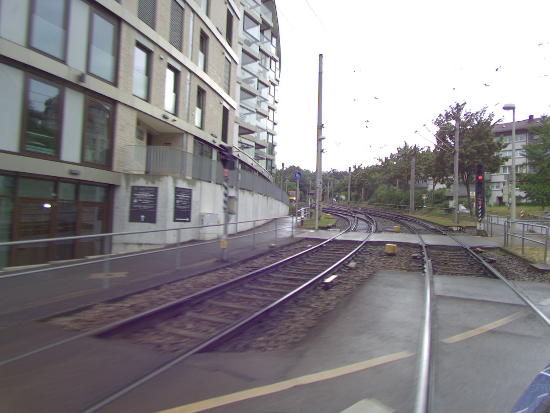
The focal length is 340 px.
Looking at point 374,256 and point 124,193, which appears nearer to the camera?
point 374,256

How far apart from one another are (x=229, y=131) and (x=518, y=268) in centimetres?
1631

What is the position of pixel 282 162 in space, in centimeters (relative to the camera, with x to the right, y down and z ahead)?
(144, -772, 6222)

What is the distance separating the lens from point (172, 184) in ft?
41.0

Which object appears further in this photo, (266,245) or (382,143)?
(382,143)

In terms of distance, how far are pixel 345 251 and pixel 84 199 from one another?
29.5 feet

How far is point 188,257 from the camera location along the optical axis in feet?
31.2

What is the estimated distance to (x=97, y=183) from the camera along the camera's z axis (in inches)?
457

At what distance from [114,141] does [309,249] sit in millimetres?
7752

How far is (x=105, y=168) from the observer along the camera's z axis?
38.4 feet

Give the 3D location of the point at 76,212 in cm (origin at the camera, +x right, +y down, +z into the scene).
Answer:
(-632, 20, 1092)

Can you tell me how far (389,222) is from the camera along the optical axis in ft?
86.4

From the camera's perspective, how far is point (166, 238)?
1220cm

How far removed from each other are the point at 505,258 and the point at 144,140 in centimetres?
1397

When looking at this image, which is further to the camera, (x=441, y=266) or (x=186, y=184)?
(x=186, y=184)

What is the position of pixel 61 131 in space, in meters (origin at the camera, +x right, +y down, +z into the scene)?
(-6.52, -2.19, 10.44)

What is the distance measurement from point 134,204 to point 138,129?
3620 millimetres

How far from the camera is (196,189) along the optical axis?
13715 millimetres

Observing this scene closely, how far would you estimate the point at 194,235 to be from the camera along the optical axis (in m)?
13.6

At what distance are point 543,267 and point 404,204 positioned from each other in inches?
1720

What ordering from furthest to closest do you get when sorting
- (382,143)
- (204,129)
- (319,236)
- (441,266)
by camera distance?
(382,143), (204,129), (319,236), (441,266)

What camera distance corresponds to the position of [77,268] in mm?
8011

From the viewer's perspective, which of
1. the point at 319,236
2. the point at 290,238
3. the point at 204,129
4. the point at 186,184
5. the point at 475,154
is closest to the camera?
the point at 186,184
